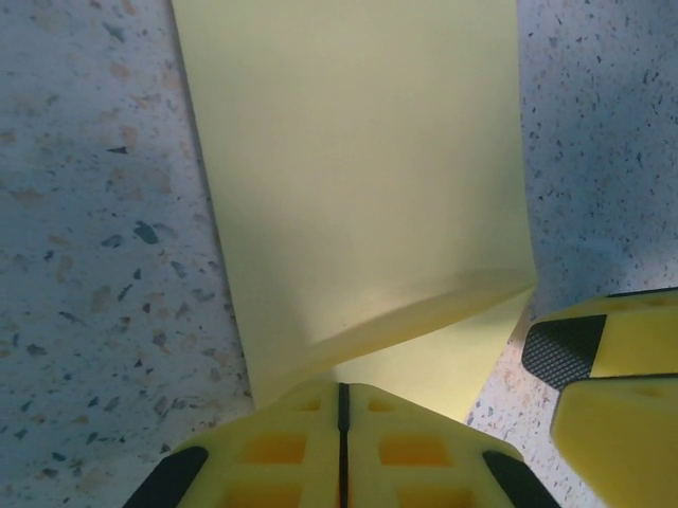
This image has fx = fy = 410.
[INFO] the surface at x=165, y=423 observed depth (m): 0.086
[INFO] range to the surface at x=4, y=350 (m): 0.071
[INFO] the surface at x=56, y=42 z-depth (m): 0.069
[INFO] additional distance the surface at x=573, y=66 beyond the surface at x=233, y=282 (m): 0.052
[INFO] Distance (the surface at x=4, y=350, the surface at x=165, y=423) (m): 0.033
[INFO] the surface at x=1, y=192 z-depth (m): 0.068
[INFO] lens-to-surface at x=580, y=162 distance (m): 0.150
